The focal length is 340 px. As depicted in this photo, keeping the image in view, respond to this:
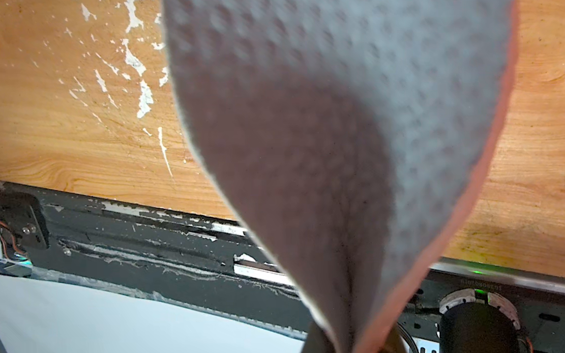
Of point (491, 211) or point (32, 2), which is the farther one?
point (32, 2)

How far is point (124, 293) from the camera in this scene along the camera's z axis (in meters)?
0.510

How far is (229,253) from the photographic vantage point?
1.310 feet

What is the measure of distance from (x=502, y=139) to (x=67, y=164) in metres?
0.446

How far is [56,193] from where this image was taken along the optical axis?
0.474m

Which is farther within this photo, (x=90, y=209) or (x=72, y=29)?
(x=90, y=209)

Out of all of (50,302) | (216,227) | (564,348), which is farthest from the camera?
(50,302)

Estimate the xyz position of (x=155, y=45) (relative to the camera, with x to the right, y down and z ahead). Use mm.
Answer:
(-108, -109, 314)

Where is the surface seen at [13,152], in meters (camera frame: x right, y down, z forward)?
(-0.302, -0.032, 0.470)

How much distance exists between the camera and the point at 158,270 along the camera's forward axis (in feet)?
1.504

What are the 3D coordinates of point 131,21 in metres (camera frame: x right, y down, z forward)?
(-0.128, -0.128, 0.314)

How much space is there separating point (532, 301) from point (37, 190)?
0.540 m

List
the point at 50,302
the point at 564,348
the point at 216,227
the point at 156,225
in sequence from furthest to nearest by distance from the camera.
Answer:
the point at 50,302 → the point at 156,225 → the point at 216,227 → the point at 564,348

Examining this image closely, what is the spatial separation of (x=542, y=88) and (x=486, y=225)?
11.1cm

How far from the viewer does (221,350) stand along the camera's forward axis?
481mm

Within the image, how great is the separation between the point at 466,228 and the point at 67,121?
40.7cm

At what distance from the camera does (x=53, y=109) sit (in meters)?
0.407

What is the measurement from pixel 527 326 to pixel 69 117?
45.7 centimetres

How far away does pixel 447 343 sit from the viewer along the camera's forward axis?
27.6 centimetres

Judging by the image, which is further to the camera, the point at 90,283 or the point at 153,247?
the point at 90,283

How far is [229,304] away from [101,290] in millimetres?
193

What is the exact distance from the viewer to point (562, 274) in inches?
9.71

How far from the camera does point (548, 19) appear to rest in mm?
175
